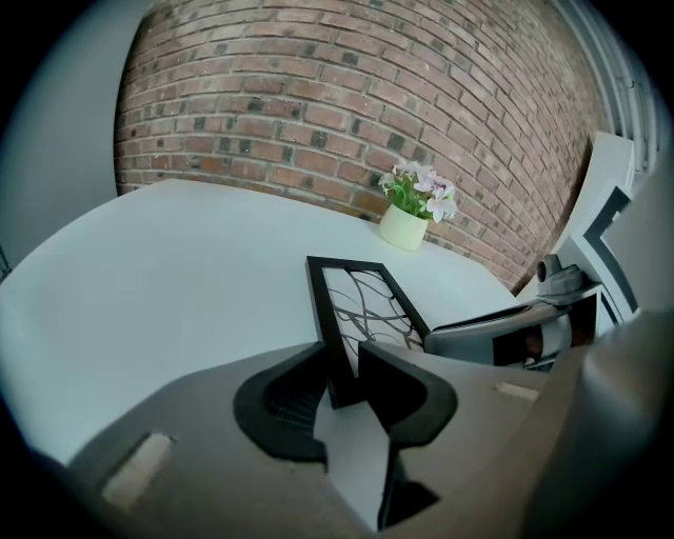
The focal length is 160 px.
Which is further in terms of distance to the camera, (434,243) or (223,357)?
(434,243)

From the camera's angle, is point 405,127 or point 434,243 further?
point 434,243

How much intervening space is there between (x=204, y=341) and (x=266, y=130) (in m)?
0.459

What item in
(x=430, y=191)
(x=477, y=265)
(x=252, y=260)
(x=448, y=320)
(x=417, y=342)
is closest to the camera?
(x=417, y=342)

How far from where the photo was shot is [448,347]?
96mm

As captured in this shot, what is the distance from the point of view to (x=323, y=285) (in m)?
0.158

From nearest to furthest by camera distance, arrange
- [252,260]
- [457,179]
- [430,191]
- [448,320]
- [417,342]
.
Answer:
1. [417,342]
2. [252,260]
3. [448,320]
4. [430,191]
5. [457,179]

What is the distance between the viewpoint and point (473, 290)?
308 mm

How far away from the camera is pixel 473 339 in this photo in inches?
3.13

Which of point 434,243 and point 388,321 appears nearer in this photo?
point 388,321

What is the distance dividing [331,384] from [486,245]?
785 mm

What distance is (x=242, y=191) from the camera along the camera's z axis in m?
0.355

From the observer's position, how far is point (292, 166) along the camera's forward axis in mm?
367

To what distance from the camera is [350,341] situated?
126mm

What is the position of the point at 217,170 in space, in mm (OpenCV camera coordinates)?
(-346, -275, 345)

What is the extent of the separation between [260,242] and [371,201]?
1.117ft

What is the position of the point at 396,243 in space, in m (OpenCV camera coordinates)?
(0.127, -0.051, 0.340)

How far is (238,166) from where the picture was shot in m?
0.350

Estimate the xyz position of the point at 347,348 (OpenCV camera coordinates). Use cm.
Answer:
(0.7, 6.9, 12.4)

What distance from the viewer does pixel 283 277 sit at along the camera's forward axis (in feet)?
0.552

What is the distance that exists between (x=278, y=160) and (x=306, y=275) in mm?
358

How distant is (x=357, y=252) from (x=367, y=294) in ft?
0.352

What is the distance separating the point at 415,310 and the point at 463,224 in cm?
51.8
